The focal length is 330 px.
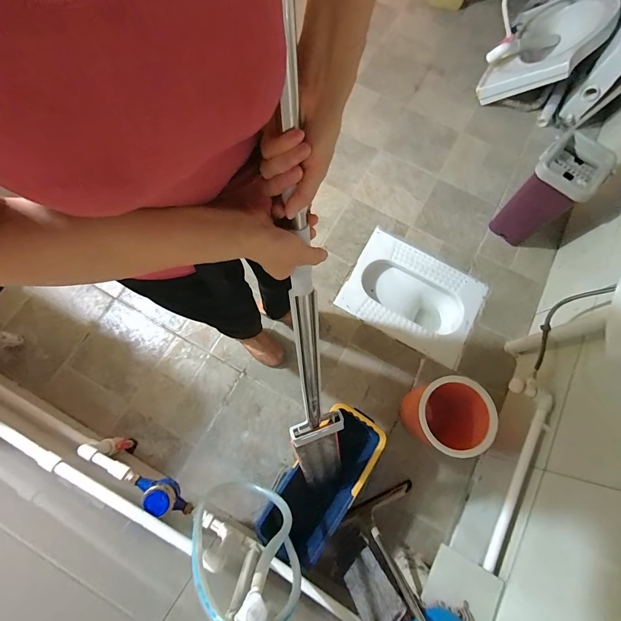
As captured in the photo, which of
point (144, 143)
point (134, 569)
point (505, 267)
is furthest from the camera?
point (505, 267)

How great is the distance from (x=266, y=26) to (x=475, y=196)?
58.85 inches

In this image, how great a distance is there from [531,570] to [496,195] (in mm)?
1327

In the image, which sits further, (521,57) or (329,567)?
(521,57)

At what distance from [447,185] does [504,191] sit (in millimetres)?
242

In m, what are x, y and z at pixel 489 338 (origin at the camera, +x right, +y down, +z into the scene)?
(0.679, 0.106, 1.249)

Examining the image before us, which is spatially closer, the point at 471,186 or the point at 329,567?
the point at 329,567

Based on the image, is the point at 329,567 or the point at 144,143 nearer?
the point at 144,143

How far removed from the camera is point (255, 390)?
3.885 feet

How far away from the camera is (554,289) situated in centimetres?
127.9

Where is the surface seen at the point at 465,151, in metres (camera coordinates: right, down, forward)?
(0.718, -0.735, 1.524)

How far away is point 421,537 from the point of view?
41.73 inches

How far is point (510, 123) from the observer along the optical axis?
154.1cm

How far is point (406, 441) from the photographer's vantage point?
1.13 metres

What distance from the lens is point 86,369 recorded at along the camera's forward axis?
1.16m

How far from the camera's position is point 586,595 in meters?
0.67

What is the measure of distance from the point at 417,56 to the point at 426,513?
1923 mm

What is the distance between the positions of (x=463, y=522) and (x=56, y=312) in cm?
157.2

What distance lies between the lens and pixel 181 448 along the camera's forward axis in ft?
3.63

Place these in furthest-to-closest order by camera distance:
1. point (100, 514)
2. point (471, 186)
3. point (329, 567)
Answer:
point (471, 186) → point (329, 567) → point (100, 514)

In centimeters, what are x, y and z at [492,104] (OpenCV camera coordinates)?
(86.6, -97.7, 156.7)

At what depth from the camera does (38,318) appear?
119.9 cm

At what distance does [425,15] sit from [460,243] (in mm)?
1107
